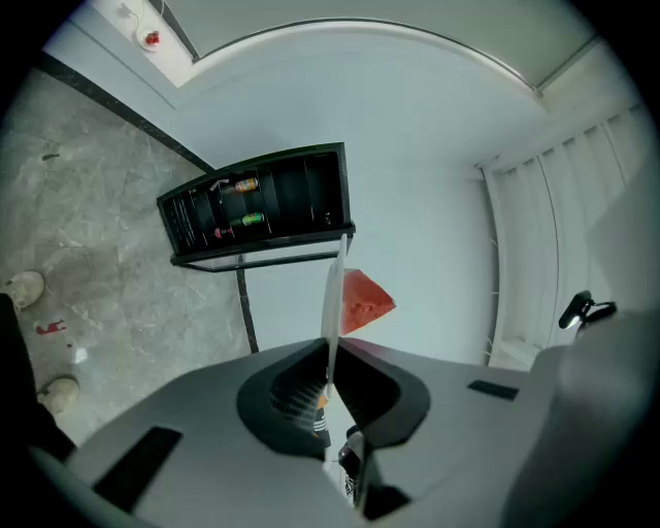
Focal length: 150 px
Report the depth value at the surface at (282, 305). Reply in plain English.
Approximately 129.0 centimetres.
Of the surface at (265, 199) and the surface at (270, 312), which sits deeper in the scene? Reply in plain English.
The surface at (270, 312) is deeper.
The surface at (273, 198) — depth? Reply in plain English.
83.7 centimetres or so.
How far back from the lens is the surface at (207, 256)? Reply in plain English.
Maybe 66.3 centimetres.
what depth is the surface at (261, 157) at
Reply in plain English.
Roughly 55.0 centimetres from the viewpoint.
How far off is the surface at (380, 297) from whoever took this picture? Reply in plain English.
The camera is 15.2 centimetres from the surface at (380, 297).
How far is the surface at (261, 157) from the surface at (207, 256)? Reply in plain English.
They're about 53.7 centimetres apart.
